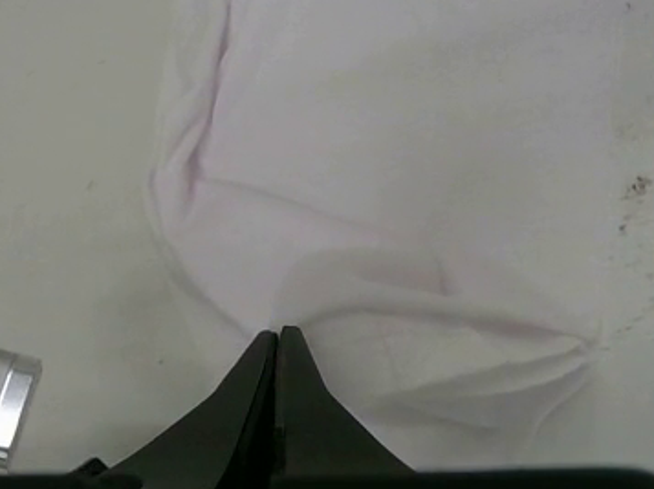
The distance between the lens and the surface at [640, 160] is 29.6 cm.
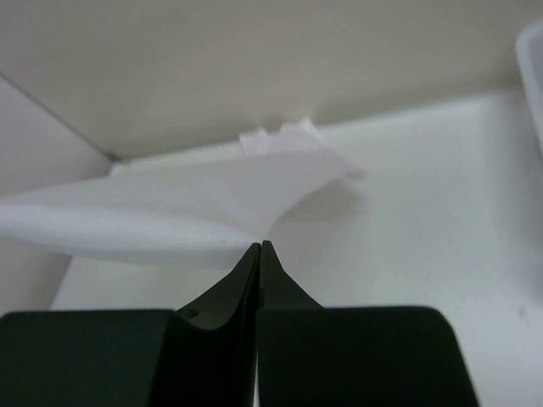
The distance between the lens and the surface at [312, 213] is 57.6 cm.
